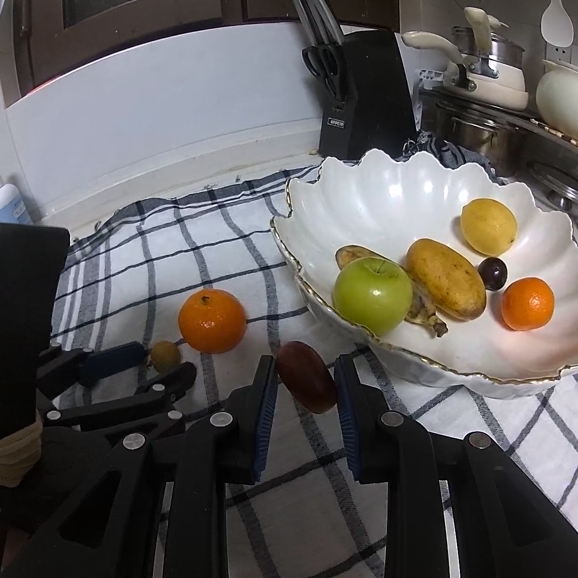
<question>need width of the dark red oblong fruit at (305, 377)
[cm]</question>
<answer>1.8 centimeters</answer>
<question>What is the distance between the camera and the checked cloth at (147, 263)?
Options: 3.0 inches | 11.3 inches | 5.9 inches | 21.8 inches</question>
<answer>11.3 inches</answer>
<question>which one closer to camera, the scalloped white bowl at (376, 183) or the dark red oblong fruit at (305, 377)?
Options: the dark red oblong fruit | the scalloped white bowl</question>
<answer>the dark red oblong fruit</answer>
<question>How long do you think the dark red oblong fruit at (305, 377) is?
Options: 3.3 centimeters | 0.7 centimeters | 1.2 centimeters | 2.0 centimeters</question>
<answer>3.3 centimeters</answer>
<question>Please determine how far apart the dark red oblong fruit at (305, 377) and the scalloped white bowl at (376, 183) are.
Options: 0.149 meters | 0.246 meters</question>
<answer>0.246 meters</answer>
